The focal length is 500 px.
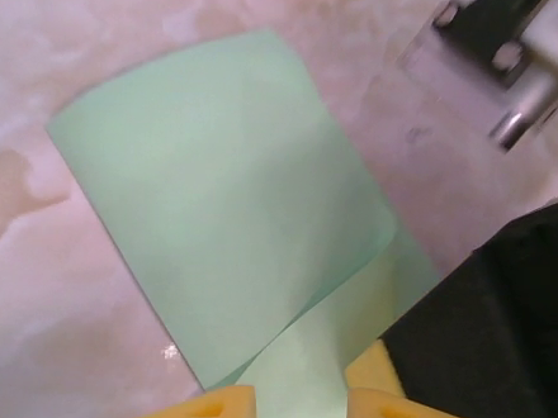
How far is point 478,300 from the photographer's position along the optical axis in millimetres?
117

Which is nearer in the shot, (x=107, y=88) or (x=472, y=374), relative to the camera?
(x=472, y=374)

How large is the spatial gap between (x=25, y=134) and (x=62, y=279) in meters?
0.049

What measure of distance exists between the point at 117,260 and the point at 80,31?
3.34 inches

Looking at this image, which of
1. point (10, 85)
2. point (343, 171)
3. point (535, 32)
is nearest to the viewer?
point (535, 32)

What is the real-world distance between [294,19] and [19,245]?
5.43 inches

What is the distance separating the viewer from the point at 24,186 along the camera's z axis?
0.159 metres

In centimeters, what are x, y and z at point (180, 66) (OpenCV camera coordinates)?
(-3.6, -5.3, 18.9)

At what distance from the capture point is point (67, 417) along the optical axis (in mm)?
141

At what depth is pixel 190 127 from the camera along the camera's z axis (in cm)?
18.2

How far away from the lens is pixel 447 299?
0.122 metres

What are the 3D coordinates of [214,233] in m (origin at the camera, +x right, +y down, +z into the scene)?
(-0.022, 0.009, 0.172)

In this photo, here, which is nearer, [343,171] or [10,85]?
[10,85]

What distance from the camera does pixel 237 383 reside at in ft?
0.517

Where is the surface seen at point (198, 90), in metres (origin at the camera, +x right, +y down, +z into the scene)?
(-0.030, -0.044, 0.188)

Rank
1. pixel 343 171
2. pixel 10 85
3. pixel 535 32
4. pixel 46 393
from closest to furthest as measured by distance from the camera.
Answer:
pixel 535 32, pixel 46 393, pixel 10 85, pixel 343 171

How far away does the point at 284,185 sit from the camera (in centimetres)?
18.5

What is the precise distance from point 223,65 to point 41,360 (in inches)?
4.75

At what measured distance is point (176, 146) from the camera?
17.8 cm

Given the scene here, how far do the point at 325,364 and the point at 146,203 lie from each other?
81 millimetres

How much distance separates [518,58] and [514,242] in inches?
1.68

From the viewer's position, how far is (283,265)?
17.5 cm

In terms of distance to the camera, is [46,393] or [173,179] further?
[173,179]
